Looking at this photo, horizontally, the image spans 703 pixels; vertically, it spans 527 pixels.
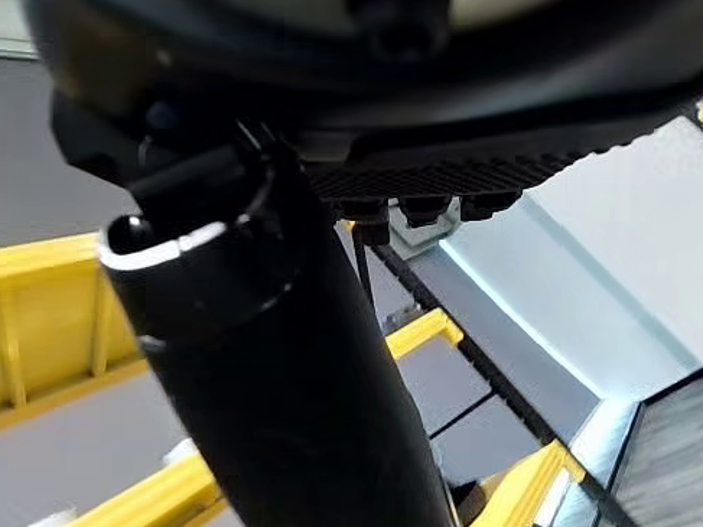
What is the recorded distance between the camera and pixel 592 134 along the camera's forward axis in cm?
6.5

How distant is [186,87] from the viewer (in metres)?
0.056

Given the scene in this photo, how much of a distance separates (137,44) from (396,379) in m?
0.058

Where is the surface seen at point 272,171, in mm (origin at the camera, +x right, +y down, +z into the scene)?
(-10, -12, 60)

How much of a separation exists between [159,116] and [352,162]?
2.8 cm

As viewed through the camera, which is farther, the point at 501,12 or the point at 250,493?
the point at 250,493

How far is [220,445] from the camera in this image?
0.216ft

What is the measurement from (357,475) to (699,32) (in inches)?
2.97

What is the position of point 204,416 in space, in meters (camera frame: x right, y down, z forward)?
(-0.022, 0.023, 0.064)

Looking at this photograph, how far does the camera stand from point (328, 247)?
6.7cm

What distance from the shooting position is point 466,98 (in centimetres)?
5.7

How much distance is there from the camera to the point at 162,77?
55 millimetres

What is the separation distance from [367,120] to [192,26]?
22 mm

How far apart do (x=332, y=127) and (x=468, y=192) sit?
0.037 m

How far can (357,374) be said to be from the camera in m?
0.066

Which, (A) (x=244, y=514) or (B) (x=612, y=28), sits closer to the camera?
(B) (x=612, y=28)

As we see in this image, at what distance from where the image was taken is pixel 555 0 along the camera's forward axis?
0.153 feet

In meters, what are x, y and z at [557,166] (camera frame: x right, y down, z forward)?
(0.037, -0.017, 0.077)

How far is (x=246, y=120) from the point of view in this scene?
0.194ft
